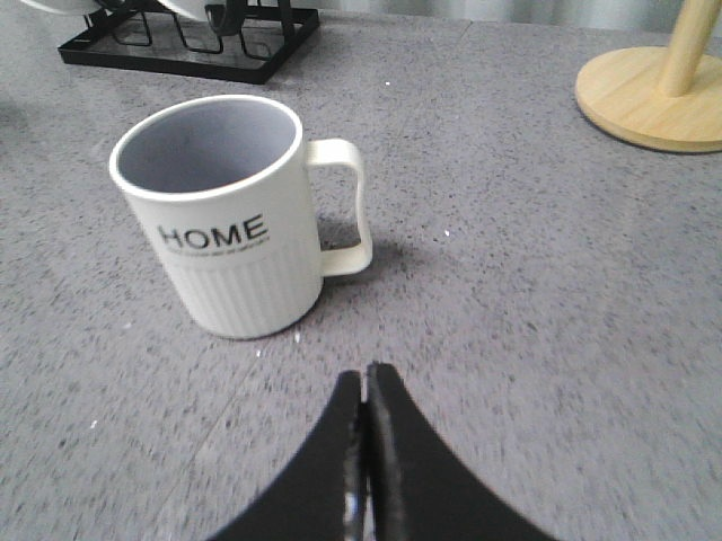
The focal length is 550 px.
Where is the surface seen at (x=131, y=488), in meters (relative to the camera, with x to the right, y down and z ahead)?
(-0.095, 0.093, 0.226)

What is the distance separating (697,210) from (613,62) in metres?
0.15

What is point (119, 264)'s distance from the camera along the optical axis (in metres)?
0.33

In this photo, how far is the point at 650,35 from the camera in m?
0.48

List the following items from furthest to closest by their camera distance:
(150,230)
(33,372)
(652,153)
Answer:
1. (652,153)
2. (33,372)
3. (150,230)

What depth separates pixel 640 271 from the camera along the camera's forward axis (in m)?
0.29

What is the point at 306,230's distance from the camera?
0.25 m

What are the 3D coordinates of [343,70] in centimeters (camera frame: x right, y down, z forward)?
(-2.0, -16.7, 49.0)

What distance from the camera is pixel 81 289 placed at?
12.44 inches

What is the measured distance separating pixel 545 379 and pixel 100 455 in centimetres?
19.6

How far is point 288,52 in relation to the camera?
0.51 meters

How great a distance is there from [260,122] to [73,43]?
1.391ft

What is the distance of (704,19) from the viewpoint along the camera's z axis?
0.33 m

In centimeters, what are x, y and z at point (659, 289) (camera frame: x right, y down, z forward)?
(14.6, 1.5, 27.8)

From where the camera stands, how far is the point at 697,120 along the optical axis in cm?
35.6

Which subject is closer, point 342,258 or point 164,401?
point 164,401

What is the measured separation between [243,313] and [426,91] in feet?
0.88

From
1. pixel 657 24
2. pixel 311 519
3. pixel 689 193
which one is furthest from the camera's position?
pixel 657 24

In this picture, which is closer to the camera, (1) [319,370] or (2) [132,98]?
(1) [319,370]

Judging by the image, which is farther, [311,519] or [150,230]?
[150,230]

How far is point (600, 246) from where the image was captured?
0.993ft

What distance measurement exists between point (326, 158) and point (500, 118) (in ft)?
0.71

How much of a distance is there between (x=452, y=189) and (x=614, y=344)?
0.14 metres
